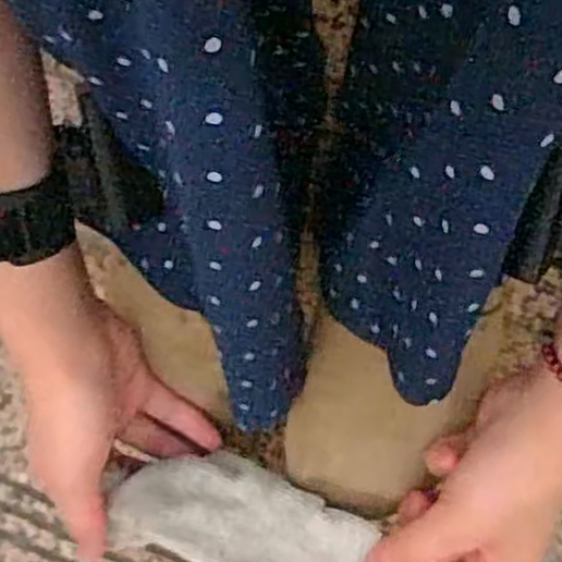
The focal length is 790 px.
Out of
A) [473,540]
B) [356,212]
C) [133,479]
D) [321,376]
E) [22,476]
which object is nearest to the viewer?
[356,212]

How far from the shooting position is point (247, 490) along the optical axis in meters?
0.428

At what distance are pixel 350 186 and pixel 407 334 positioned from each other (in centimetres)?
7.1

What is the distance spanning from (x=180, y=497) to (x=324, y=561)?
86 millimetres

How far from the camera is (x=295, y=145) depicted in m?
0.311

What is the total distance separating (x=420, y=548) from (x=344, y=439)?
0.063 meters

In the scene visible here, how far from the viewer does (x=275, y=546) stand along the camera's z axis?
1.378 ft

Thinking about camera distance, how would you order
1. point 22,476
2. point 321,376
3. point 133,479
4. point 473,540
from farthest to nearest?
1. point 22,476
2. point 133,479
3. point 321,376
4. point 473,540

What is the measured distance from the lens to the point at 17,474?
1.932ft

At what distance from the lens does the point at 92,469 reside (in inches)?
16.35

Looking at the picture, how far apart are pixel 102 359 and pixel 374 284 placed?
15.0 centimetres

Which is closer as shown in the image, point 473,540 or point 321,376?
point 473,540

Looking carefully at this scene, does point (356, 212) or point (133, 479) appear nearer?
point (356, 212)

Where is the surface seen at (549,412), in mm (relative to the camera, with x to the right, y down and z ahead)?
(119, 57, 350)

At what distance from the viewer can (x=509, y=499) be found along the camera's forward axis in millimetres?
356

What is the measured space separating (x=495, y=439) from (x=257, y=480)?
5.09 inches

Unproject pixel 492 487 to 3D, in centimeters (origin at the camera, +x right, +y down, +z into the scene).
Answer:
(9.5, 9.1, 35.9)

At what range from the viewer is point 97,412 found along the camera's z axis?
40.1 centimetres

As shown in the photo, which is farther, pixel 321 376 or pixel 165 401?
pixel 165 401

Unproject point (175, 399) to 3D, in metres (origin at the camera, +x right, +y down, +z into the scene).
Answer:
(-0.060, 0.067, 0.472)

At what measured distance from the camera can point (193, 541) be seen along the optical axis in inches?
17.11

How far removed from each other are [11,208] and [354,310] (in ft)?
0.518

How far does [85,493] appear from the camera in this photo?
0.415 m
